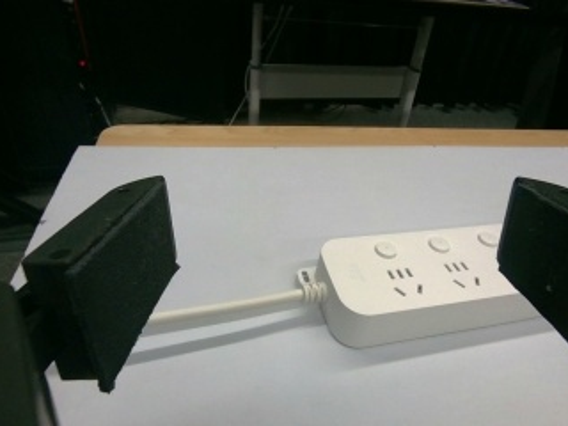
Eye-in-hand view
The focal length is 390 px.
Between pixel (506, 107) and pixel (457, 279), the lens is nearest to pixel (457, 279).
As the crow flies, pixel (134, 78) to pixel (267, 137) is 62.8 inches.
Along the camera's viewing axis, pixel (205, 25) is 69.0 inches out.
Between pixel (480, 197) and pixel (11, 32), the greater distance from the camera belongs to pixel (11, 32).
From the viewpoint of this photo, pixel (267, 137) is 20.2 inches away.
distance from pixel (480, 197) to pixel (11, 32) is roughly 52.5 inches
